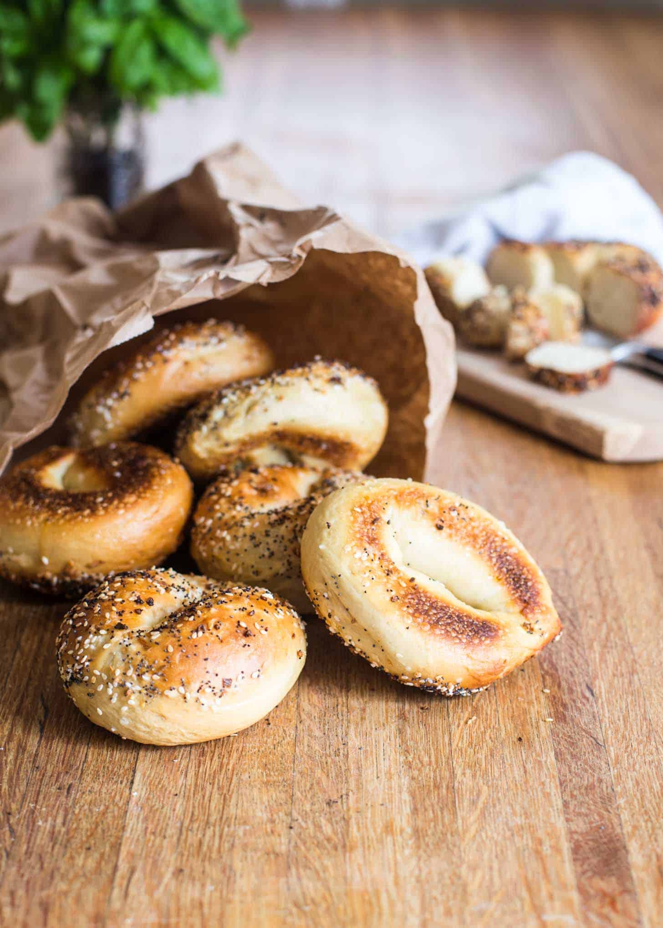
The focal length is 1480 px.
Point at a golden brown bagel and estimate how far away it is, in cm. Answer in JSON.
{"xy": [424, 584], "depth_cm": 64.6}
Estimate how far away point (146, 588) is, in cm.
65.4
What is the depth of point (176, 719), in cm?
61.8
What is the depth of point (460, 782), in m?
0.625
